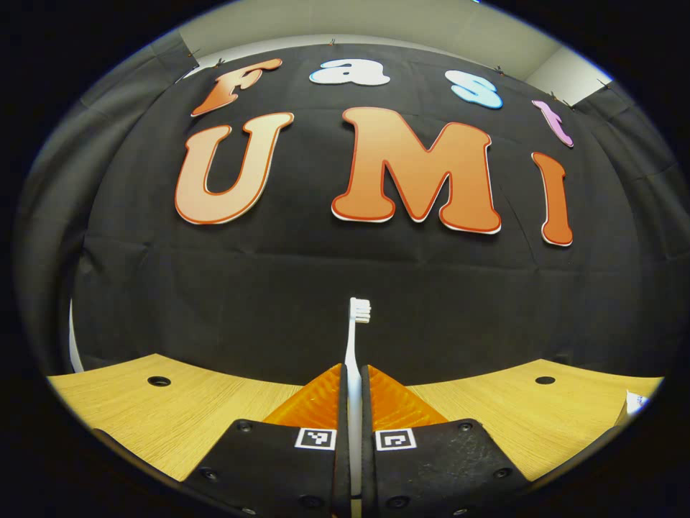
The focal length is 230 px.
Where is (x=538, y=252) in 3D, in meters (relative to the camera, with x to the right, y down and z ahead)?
(0.500, -0.022, 0.438)

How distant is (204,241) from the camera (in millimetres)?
459

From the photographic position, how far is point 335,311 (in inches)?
18.03

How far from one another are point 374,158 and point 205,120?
0.533 metres

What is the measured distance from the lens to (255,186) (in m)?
0.460

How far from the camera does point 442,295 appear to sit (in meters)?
0.464

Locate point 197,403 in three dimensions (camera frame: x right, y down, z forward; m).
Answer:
(-0.296, 0.317, 0.293)

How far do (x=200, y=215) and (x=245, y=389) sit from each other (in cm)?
46.8

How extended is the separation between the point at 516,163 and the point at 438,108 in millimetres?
279

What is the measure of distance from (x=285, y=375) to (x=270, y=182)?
49.1cm

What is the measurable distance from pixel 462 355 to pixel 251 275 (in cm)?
53.1

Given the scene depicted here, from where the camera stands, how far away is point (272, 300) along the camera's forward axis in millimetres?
456

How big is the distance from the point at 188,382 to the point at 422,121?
0.930 m

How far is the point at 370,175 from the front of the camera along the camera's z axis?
46.2 centimetres

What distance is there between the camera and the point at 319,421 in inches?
2.78

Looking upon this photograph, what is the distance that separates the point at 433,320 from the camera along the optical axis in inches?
18.17

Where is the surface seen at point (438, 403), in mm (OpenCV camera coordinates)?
(195, 347, 367)

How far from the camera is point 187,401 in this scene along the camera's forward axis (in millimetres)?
284
